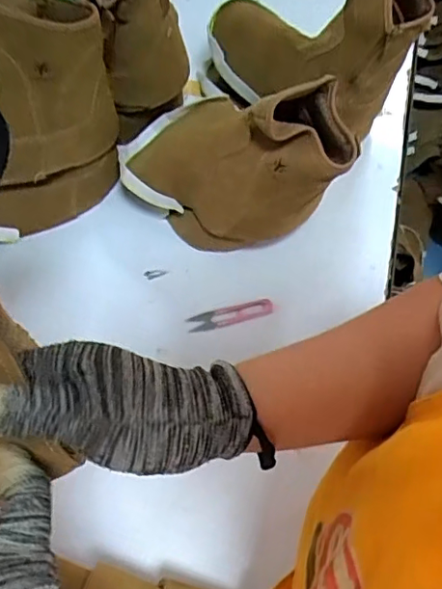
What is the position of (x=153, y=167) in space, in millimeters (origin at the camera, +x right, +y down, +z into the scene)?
(-80, -151, 675)

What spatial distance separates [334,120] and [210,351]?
0.29 meters

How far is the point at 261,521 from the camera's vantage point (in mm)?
542

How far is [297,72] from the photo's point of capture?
2.373 feet

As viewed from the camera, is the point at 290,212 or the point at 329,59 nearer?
the point at 290,212

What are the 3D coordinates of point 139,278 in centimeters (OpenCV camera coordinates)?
(-10.1, -2.0, 69.7)

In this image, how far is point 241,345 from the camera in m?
0.67

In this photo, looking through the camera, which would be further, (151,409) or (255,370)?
(255,370)

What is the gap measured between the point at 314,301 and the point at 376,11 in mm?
325

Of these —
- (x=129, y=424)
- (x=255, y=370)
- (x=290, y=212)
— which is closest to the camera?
(x=129, y=424)

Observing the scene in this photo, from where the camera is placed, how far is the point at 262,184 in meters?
0.59

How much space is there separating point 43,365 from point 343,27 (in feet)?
1.84

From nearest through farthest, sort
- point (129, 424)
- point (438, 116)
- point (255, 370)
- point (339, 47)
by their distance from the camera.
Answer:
point (129, 424)
point (255, 370)
point (339, 47)
point (438, 116)

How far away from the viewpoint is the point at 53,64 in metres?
0.61

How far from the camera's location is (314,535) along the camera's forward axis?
34.9 cm

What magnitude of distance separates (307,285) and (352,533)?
1.382 feet

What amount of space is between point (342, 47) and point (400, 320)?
43.9cm

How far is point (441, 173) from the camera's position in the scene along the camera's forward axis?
1.51m

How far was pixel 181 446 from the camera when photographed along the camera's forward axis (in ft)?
0.90

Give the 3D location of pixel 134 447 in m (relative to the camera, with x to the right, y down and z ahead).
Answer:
(-0.041, 0.073, 0.264)

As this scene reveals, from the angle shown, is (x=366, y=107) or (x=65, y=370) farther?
(x=366, y=107)

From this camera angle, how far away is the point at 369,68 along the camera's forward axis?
65.1 centimetres

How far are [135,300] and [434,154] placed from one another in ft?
3.69
